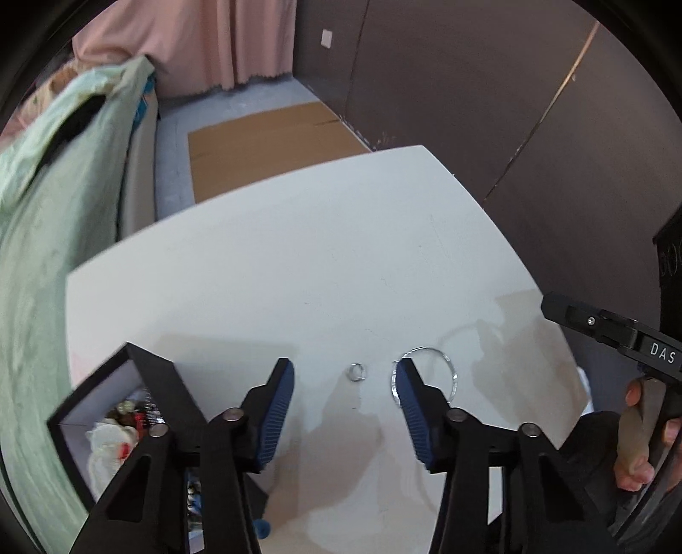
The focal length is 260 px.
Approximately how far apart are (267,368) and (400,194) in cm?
19.4

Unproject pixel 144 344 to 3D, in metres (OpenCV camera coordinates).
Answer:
(-0.148, 0.036, 0.153)

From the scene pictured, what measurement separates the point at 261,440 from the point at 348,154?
1010mm

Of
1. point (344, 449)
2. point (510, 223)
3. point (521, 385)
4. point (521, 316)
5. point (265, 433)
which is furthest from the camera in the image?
point (510, 223)

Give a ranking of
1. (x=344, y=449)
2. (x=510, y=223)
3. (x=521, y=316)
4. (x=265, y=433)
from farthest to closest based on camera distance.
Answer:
(x=510, y=223) > (x=521, y=316) > (x=344, y=449) > (x=265, y=433)

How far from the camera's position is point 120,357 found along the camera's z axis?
0.323ft

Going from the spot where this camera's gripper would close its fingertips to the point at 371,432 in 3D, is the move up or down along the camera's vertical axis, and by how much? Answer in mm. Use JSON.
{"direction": "down", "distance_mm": 54}

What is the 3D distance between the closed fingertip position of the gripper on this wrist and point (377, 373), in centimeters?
5.0

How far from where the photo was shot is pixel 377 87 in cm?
70.3

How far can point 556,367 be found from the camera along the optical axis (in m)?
0.183

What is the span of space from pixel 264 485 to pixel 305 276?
15.1 cm

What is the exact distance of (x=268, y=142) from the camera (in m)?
0.885

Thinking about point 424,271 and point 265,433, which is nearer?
point 265,433

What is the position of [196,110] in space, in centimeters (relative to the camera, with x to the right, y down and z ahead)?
(-77.8, -98.9, 97.0)

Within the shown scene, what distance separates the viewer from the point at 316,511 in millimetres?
127

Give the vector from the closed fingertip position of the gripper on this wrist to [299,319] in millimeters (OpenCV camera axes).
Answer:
(-30, -19, 48)

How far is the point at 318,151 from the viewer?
2.900 feet

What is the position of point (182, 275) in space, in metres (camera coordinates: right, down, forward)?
(-0.126, -0.016, 0.178)

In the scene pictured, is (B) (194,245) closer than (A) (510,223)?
Yes

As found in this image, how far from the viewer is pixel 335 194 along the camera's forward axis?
0.742 feet

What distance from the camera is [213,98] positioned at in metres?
1.026

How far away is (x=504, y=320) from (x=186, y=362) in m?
0.254

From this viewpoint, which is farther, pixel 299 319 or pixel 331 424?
pixel 299 319

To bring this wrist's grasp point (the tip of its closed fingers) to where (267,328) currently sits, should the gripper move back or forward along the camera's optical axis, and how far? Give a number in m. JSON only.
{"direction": "forward", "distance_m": 0.043}

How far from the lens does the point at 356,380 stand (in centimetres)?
16.8

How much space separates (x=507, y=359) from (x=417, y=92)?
773 millimetres

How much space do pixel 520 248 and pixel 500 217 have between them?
93 millimetres
